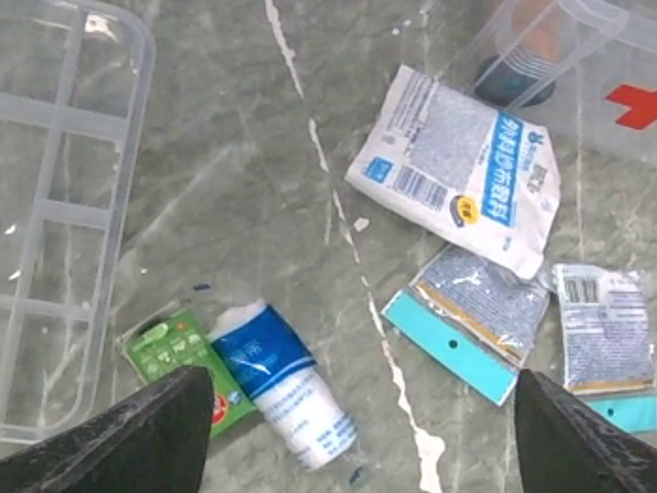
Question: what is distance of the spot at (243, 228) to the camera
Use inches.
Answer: Maybe 15 inches.

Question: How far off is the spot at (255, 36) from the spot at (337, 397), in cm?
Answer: Close to 20 centimeters.

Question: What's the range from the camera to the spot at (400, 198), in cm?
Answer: 38 centimeters from the camera.

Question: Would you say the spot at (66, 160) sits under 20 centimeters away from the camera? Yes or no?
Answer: No.

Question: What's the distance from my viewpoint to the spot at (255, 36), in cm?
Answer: Estimated at 41 centimeters.

